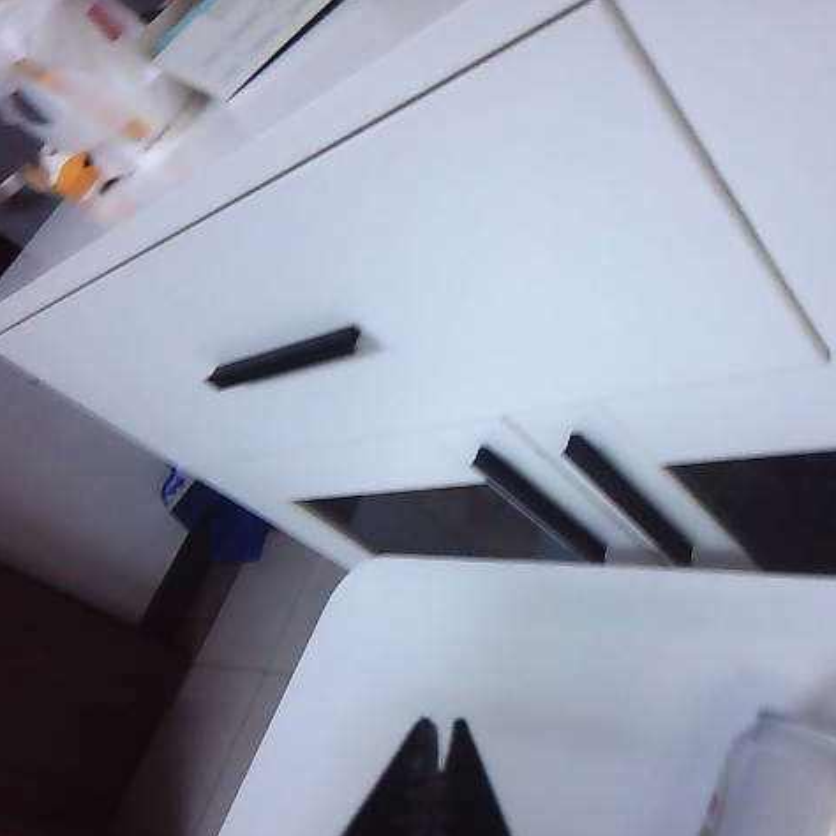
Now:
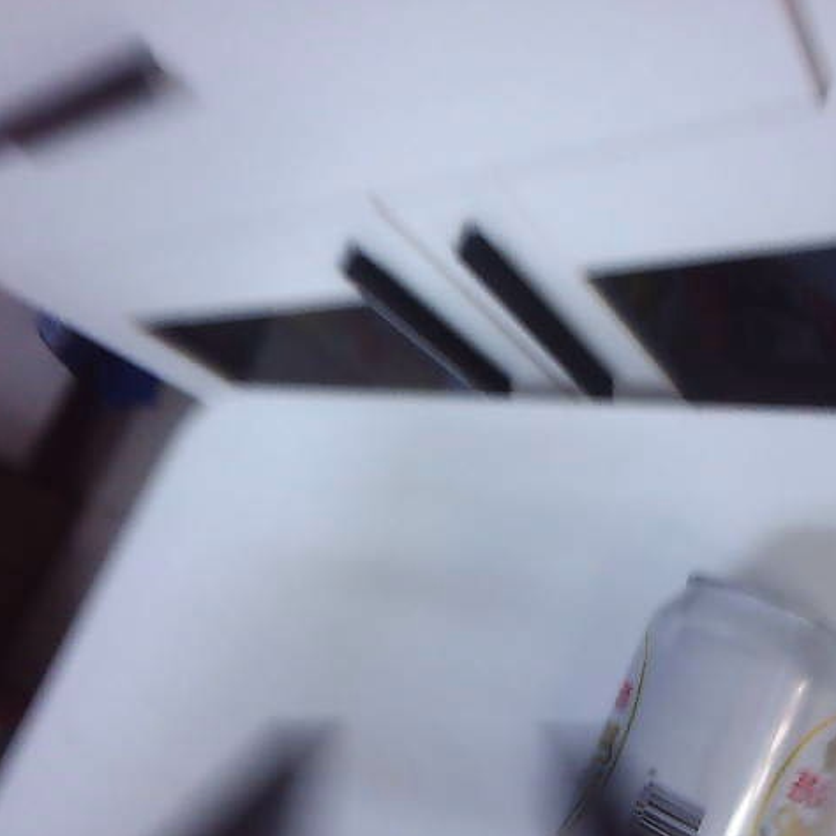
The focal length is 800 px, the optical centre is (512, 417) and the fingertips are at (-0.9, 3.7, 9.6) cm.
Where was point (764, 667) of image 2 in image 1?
[817, 782]
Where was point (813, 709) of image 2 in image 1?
out of view
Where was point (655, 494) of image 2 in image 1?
[730, 645]
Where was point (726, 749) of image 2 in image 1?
out of view
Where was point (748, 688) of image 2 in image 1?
[805, 798]
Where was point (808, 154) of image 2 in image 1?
[824, 391]
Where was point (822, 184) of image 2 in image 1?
out of view
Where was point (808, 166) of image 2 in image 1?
[825, 398]
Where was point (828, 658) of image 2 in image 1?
out of view
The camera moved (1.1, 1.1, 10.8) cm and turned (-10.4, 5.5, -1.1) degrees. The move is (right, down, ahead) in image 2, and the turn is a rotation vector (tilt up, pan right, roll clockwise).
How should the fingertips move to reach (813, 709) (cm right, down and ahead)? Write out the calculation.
Match in image 1: out of view, so can't triangulate
Estimated depth ≈ 22.6 cm
Right of the camera = (x - centre x) * depth / focal length = (813 - 512) * 22.6 / 800 = 8.5 cm
Down from the camera = (y - centre y) * depth / focal length = (709 - 417) * 22.6 / 800 = 8.2 cm
Offset = (right, down, depth) - fingertips = (8.5, 8.2, 22.6) - (-0.9, 3.7, 9.6) = (9.4, 4.5, 13.0) cm
Between the fingers? no
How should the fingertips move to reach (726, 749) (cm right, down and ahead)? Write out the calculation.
Match in image 1: out of view, so can't triangulate
Estimated depth ≈ 22.1 cm
Right of the camera = (x - centre x) * depth / focal length = (726 - 512) * 22.1 / 800 = 5.9 cm
Down from the camera = (y - centre y) * depth / focal length = (749 - 417) * 22.1 / 800 = 9.2 cm
Offset = (right, down, depth) - fingertips = (5.9, 9.2, 22.1) - (-0.9, 3.7, 9.6) = (6.8, 5.5, 12.5) cm
Between the fingers? no
